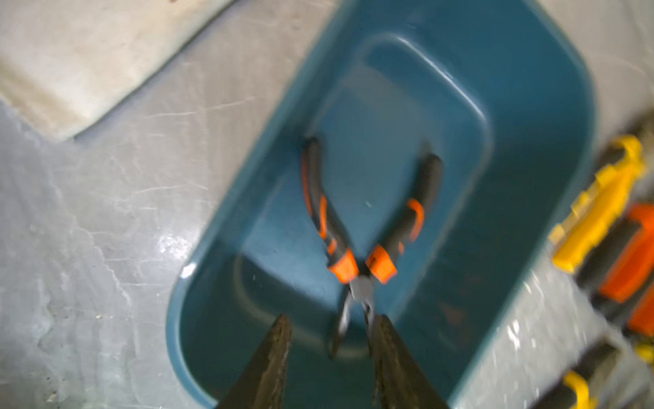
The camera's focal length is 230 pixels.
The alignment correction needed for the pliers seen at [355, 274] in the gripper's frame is 0.8 in right and 1.4 in down.
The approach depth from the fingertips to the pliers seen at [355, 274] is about 2.5 in.
